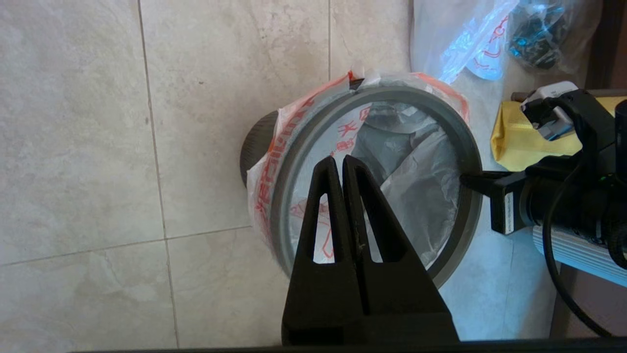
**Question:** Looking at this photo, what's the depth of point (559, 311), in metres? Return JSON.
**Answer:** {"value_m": 1.069}

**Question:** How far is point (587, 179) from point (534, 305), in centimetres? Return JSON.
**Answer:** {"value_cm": 103.5}

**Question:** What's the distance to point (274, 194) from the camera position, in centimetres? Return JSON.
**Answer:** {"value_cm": 24.6}

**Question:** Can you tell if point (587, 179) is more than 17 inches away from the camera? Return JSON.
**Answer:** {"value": false}

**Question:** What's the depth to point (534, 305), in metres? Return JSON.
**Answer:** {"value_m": 1.036}

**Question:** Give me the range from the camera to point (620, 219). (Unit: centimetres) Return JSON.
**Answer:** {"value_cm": 21.9}

